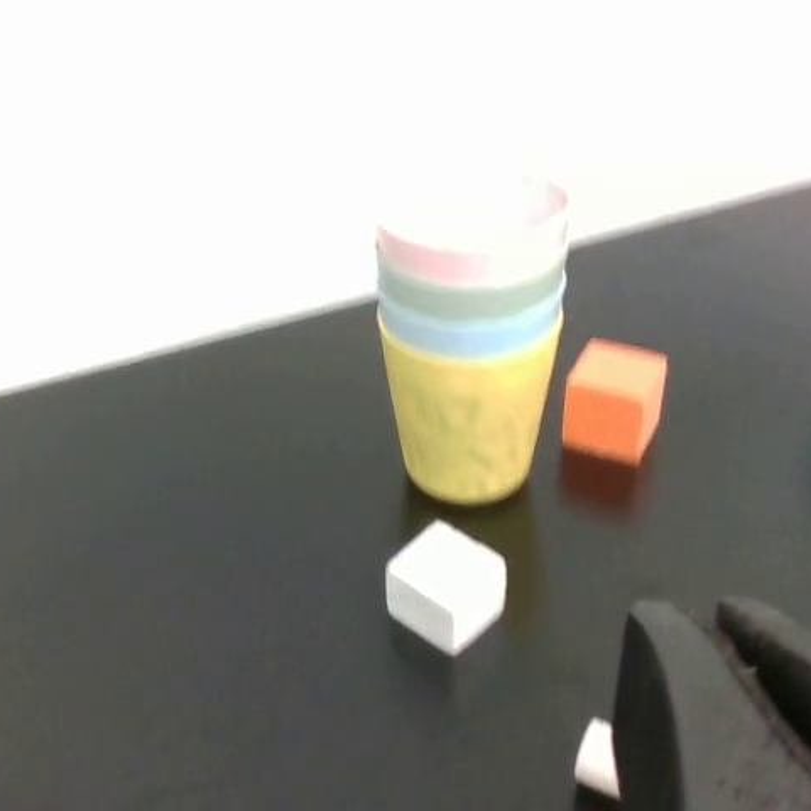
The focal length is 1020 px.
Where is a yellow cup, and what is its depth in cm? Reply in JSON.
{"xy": [468, 414], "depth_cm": 45.6}
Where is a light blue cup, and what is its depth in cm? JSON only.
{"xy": [453, 338], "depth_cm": 43.0}
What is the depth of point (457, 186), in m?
0.462
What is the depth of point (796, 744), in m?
0.084
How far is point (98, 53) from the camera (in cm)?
52.9
